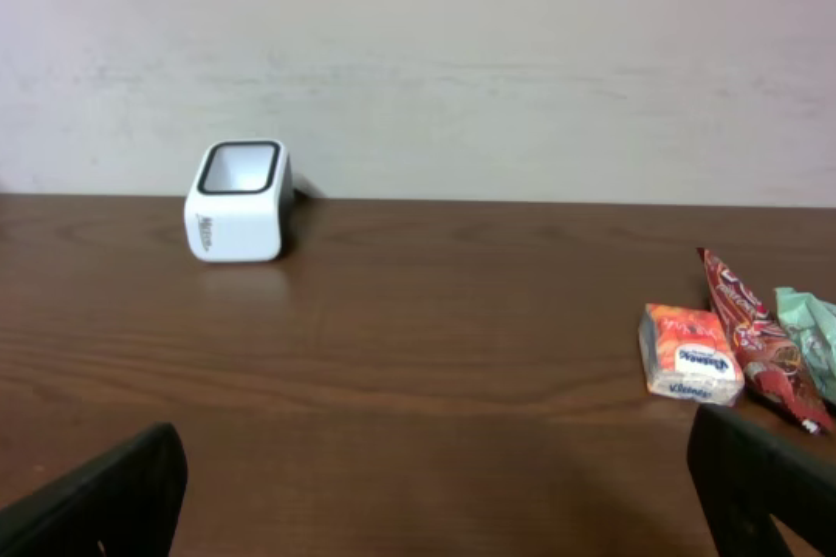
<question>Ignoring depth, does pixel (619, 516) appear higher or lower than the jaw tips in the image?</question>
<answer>Lower</answer>
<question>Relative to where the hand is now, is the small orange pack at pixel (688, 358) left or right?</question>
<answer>right</answer>
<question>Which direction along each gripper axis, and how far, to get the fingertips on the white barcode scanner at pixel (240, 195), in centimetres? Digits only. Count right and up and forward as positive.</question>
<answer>(-17.4, -5.5, 38.4)</answer>
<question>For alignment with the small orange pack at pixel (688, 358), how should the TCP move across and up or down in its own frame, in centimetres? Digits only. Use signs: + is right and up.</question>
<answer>(17.0, -11.2)</answer>
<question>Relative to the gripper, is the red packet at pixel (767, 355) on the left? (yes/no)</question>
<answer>No</answer>
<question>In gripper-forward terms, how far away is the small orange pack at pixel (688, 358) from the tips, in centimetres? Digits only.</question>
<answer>20.3</answer>
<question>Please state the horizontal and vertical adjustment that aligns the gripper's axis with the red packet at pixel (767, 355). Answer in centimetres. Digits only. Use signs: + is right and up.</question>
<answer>(23.1, -11.7)</answer>
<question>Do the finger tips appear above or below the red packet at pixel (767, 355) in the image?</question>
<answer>Below</answer>
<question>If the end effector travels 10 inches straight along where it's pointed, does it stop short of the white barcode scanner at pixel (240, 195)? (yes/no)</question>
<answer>Yes</answer>
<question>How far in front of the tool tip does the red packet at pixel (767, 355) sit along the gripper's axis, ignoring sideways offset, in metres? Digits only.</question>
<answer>0.214</answer>
